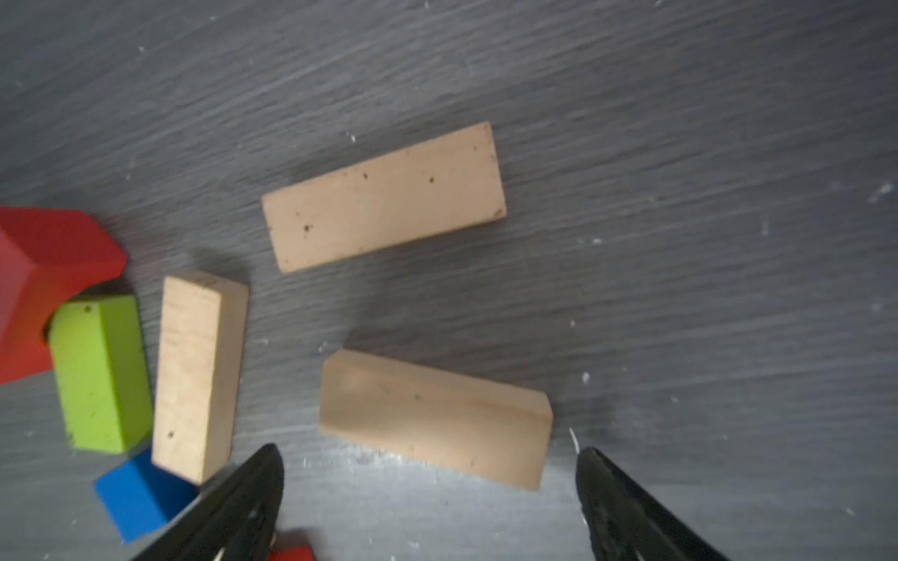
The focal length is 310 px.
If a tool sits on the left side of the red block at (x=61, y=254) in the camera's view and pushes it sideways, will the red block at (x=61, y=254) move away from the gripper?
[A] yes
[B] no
[B] no
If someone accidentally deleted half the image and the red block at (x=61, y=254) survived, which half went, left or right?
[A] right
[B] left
[A] right
